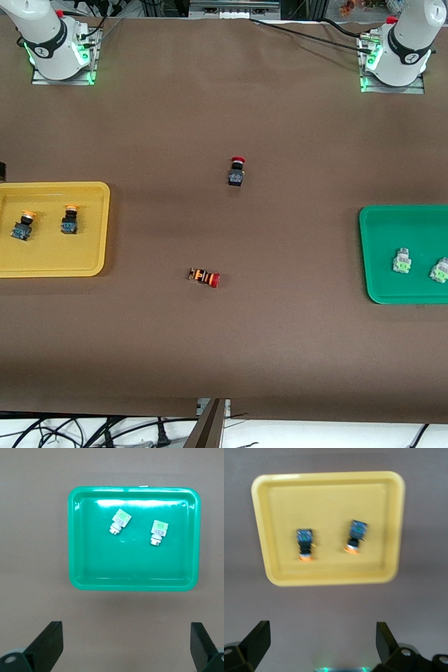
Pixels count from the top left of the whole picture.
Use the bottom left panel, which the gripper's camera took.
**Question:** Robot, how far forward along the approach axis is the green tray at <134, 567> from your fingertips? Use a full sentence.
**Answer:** In the pointing direction, the distance still to close between the jaws and the green tray at <134, 567> is 41.8 centimetres.

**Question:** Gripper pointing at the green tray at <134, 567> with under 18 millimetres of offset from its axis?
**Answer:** Nope.

